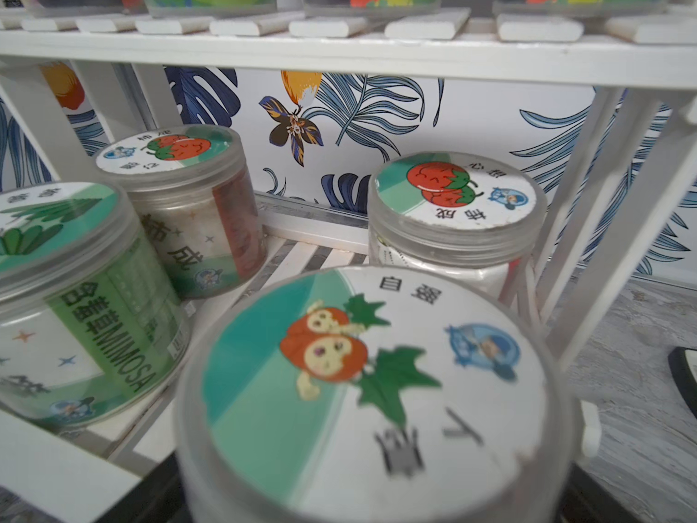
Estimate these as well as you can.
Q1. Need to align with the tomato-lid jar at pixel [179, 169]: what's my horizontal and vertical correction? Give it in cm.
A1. 10.5 cm to the left, 5.3 cm up

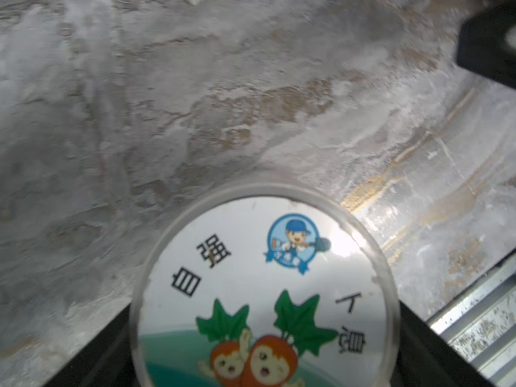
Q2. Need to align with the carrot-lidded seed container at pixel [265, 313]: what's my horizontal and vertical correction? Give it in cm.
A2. 0.0 cm to the left, 2.1 cm up

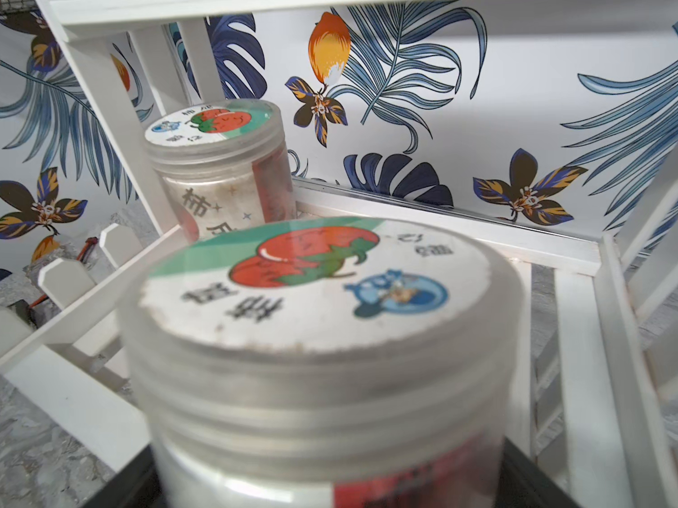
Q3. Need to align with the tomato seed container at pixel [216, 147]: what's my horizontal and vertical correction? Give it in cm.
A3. 6.3 cm to the left, 6.4 cm up

